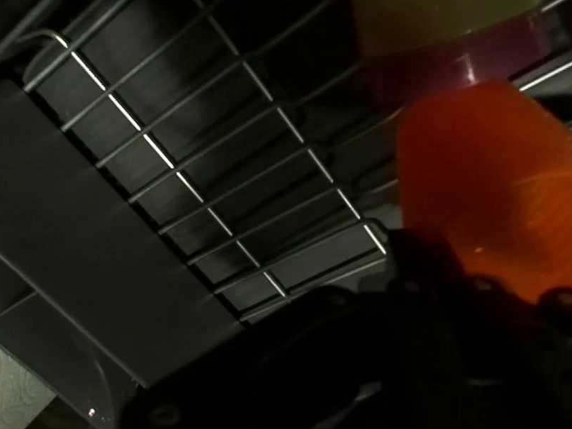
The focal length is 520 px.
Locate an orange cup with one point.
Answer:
[513,166]

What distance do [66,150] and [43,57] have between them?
0.06 metres

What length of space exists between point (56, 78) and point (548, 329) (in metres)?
0.32

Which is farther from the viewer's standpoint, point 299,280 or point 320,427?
point 299,280

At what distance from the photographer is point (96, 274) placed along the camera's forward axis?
309 mm

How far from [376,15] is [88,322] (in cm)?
21.3

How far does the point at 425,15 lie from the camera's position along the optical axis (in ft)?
0.61

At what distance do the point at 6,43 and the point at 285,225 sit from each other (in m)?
0.19

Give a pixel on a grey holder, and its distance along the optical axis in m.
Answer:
(3, 216), 0.275 m

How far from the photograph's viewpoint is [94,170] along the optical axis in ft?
1.15

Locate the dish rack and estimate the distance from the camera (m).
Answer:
[201,194], 0.356 m

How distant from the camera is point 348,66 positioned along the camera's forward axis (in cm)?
28.6

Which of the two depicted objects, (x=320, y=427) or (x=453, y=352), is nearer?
(x=453, y=352)

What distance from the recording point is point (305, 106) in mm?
304

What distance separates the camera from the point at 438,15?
18.5 centimetres

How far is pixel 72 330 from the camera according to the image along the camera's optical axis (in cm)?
32.9

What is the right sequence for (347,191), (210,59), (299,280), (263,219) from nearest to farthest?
(210,59) < (347,191) < (263,219) < (299,280)

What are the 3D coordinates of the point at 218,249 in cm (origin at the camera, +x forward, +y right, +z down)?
(37.6, -4.8, 2.5)

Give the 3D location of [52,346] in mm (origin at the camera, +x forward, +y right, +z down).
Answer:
(316, -137, 78)

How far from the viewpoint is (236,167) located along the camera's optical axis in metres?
0.34
